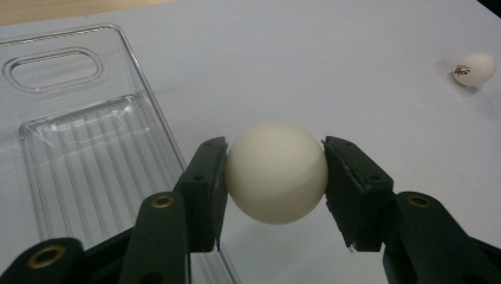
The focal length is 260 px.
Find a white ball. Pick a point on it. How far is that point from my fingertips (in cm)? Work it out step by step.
Where the fingertips would meet: pixel (272, 159), depth: about 11.4 cm
White ball: pixel (275, 174), depth: about 8.7 cm
Forward = object depth - fingertip depth = 8.7 - 11.4 = -2.7 cm
Right of the fingertips: about -0.1 cm
Down from the fingertips: about 0.3 cm
Distance = sqrt(forward^2 + right^2 + down^2) = sqrt((-2.7)^2 + (-0.1)^2 + 0.3^2) = 2.7 cm
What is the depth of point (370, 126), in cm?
27.2
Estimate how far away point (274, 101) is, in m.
0.264
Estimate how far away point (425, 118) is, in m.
0.292
